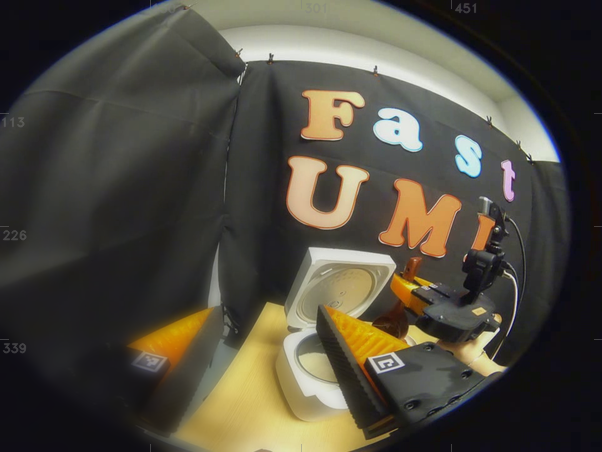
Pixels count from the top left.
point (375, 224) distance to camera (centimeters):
76.3
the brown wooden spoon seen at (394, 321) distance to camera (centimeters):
26.3
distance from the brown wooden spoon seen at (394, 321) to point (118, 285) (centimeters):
61.8
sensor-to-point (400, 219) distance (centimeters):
74.2
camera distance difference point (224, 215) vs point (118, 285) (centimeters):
52.5
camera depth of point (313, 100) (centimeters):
72.6
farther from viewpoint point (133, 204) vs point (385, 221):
point (385, 221)
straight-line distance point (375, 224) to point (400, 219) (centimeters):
11.1
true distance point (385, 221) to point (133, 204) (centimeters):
84.5
